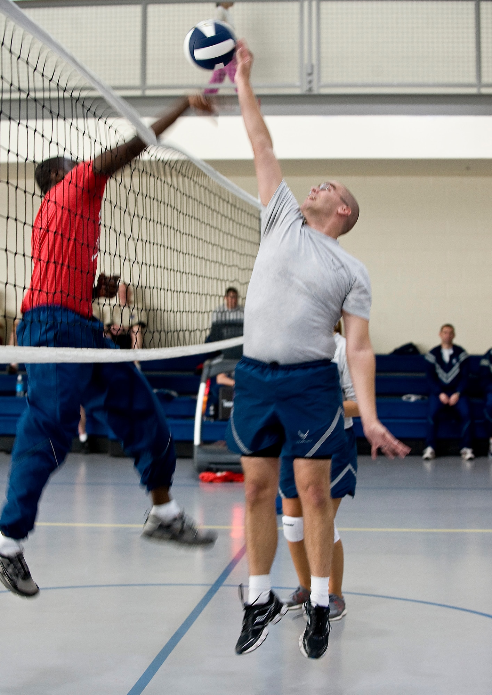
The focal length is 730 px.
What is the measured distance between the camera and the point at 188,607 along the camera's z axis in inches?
126

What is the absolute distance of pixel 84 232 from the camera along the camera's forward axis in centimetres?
272

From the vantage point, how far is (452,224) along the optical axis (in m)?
9.96

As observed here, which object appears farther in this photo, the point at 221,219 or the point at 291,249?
the point at 221,219

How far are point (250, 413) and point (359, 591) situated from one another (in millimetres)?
1457

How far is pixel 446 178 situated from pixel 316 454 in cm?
834

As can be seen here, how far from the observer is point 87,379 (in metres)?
2.66

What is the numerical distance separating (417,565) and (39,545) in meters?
2.19

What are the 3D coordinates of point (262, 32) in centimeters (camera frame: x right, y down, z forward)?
(21, -397, 918)

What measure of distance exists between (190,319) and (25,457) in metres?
7.16

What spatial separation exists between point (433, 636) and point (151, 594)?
129 cm

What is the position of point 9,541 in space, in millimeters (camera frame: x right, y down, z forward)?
(-825, 676, 2533)

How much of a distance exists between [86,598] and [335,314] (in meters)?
1.81

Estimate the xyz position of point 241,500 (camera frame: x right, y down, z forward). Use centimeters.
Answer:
(-4, 126, 597)

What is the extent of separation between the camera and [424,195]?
32.7ft

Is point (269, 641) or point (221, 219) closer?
point (269, 641)

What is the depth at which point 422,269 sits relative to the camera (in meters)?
9.98

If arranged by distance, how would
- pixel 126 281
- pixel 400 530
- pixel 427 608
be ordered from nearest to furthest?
1. pixel 427 608
2. pixel 400 530
3. pixel 126 281

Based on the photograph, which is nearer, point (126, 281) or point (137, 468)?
point (137, 468)

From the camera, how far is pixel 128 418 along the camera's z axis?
2.75 m

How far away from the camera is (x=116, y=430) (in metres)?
2.76

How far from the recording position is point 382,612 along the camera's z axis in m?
3.14

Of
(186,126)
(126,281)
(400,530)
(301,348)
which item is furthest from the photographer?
(126,281)
